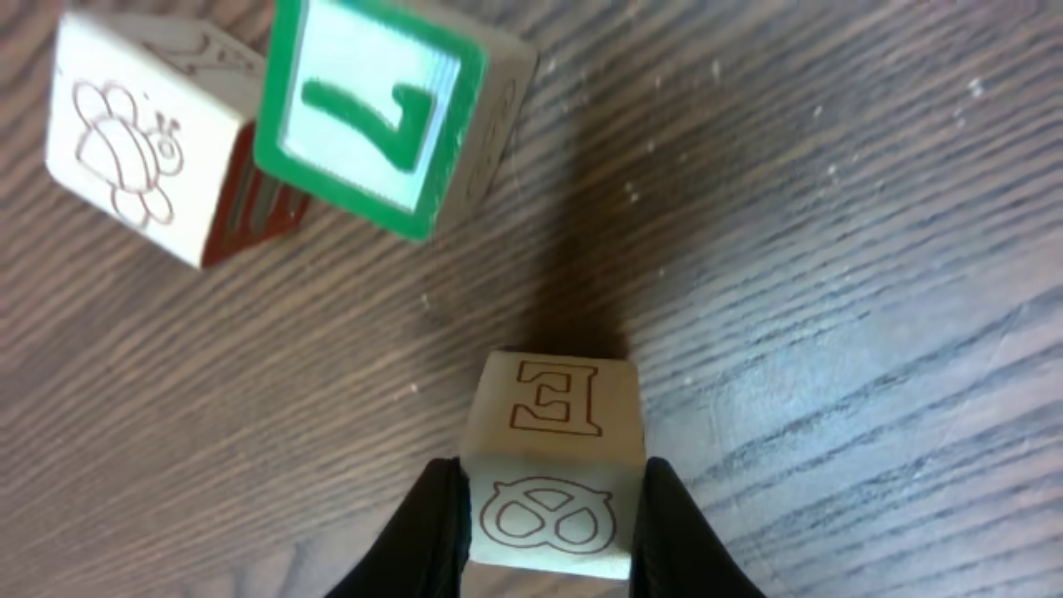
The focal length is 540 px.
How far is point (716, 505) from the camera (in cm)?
12.7
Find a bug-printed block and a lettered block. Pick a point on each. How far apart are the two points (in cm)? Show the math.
Bug-printed block: at (156, 80), depth ≈ 7.9 cm
Lettered block: at (552, 442), depth ≈ 8.9 cm
Offset across the image ≈ 8.1 cm
Depth offset = 8.9 - 7.9 = 1.0 cm
Total distance = √(offset across the image² + depth offset²) = √(8.1² + 1.0²) = 8.2 cm
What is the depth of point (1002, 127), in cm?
8.4
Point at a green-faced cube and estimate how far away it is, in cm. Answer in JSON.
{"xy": [396, 82], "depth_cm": 7.2}
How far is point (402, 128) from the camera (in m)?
0.074
